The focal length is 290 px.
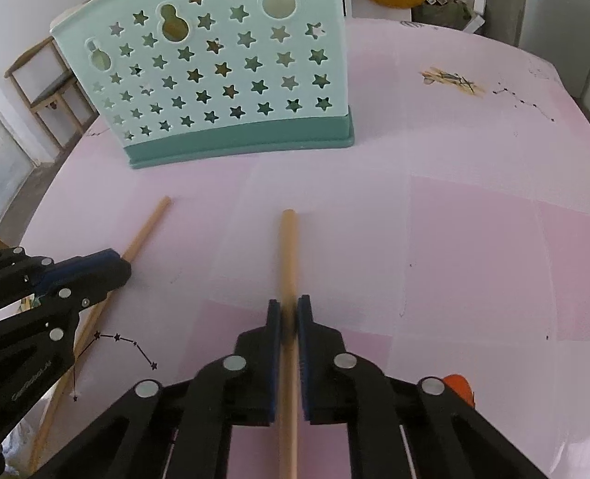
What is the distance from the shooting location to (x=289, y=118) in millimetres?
170

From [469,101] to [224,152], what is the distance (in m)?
0.220

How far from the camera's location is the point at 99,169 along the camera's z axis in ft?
0.734

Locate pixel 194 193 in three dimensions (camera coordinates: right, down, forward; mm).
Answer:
(-67, -31, 181)

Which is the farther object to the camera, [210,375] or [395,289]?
[395,289]

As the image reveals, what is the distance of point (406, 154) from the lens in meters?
0.175

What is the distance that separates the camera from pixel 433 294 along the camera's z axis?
4.93 inches

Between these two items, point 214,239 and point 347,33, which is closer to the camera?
point 214,239

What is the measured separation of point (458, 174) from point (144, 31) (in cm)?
21.2

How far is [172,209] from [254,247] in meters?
0.069

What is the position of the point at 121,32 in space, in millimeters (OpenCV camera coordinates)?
(-102, -124, 111)

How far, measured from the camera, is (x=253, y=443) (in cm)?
10.0

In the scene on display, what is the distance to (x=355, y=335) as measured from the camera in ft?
0.398

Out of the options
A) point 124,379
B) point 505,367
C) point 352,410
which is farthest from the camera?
point 124,379

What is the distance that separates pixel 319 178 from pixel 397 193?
4.8cm

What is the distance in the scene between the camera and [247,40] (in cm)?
12.4

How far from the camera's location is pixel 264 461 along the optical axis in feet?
0.311

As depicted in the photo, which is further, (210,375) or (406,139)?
(406,139)

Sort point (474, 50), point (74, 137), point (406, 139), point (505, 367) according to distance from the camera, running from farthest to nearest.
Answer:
point (74, 137) → point (474, 50) → point (406, 139) → point (505, 367)

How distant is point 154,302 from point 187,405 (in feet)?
0.328

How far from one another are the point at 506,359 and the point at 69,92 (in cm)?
207.6

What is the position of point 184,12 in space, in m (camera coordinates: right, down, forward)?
(-0.058, -0.121, 0.106)

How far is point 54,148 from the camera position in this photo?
120.2cm
